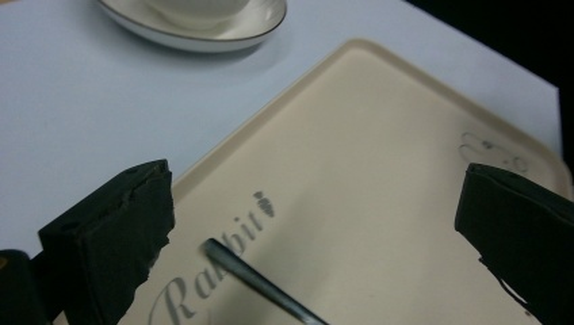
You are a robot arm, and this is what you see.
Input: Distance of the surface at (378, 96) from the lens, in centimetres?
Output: Roughly 30 centimetres
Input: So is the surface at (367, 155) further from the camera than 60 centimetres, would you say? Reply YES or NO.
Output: NO
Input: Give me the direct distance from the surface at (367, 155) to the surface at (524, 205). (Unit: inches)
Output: Roughly 7 inches
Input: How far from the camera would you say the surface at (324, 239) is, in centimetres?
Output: Roughly 19 centimetres
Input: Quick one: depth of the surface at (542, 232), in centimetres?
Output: Roughly 6 centimetres
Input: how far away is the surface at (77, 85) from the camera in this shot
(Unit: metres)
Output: Roughly 0.21 metres
